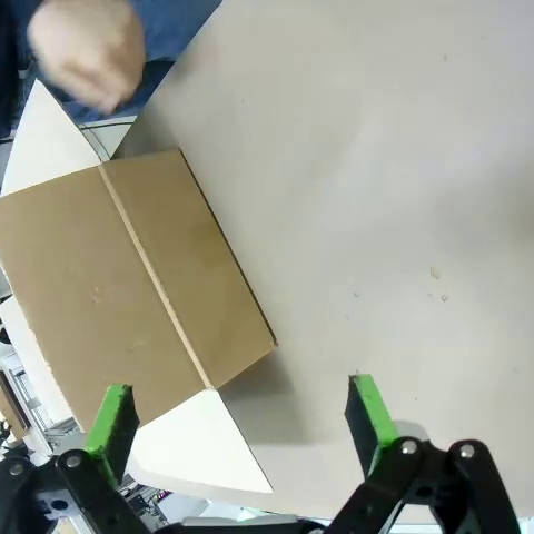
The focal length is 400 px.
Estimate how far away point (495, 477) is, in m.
0.080
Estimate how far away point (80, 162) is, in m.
0.397
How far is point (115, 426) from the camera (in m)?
0.126
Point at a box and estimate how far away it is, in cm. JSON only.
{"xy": [131, 292], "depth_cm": 36.5}
